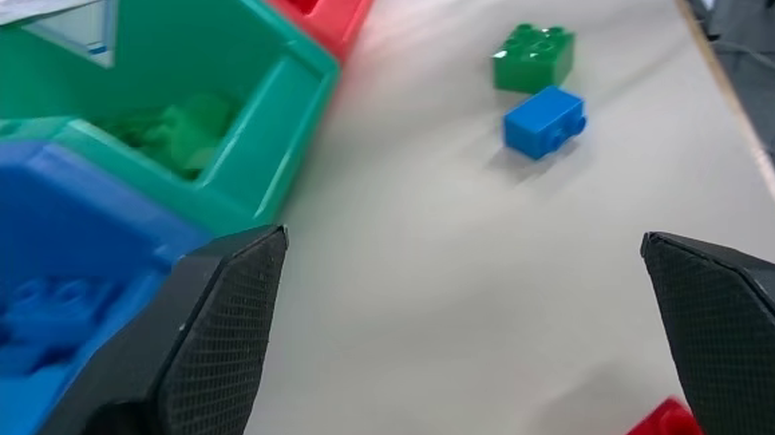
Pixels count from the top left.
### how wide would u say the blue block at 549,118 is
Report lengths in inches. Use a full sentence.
The blue block at 549,118 measures 1.0in across.

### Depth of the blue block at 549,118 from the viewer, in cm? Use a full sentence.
From the viewpoint of this photo, the blue block at 549,118 is 22.6cm away.

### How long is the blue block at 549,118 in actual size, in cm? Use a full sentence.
Physically, the blue block at 549,118 is about 3.7cm in length.

